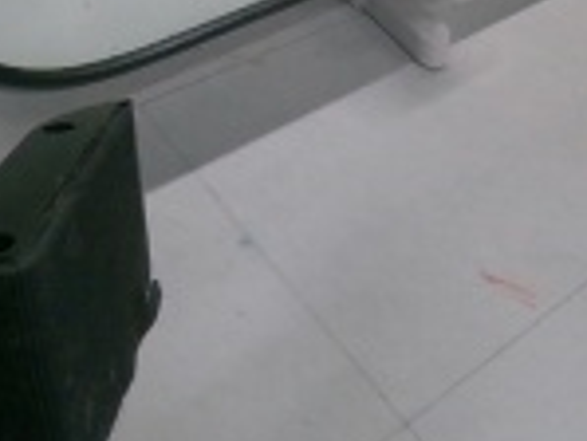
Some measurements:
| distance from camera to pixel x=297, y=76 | 20.8 centimetres |
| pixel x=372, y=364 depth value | 16.6 centimetres |
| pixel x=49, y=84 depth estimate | 15.5 centimetres |
